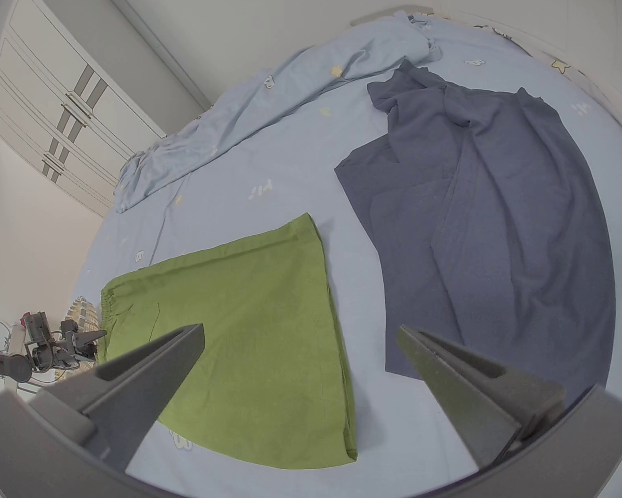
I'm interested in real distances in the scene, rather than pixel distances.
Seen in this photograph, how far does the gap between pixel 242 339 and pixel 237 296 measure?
2.27 inches

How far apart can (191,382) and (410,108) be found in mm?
483

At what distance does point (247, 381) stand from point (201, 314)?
0.119 meters

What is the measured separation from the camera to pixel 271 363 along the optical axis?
20.9 centimetres

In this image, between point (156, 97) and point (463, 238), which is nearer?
point (463, 238)

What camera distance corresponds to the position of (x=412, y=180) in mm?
235

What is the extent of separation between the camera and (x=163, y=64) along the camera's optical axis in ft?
2.982

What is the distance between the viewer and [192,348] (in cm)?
8.0

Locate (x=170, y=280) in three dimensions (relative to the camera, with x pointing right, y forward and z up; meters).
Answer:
(-0.243, 0.325, -0.060)

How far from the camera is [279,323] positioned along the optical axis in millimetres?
230

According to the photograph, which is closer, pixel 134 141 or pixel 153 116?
pixel 153 116

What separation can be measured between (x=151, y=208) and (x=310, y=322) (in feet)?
2.177

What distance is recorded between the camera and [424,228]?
0.208 meters

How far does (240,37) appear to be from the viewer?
0.890m

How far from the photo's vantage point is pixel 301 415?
0.567 feet

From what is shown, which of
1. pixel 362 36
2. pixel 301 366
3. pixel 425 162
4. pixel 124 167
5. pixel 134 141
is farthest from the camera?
pixel 134 141

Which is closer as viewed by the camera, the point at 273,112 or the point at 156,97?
the point at 273,112

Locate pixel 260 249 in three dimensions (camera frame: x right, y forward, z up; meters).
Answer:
(-0.070, 0.289, -0.002)

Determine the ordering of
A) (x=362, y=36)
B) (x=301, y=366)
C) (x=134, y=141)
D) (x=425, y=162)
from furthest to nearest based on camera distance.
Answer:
(x=134, y=141) → (x=362, y=36) → (x=425, y=162) → (x=301, y=366)

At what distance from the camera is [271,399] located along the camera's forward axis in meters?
0.189

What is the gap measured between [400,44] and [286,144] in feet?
1.268

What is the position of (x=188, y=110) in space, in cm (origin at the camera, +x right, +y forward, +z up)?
(-84.8, 113.7, 95.0)

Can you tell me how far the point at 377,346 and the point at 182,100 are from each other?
1.706 meters
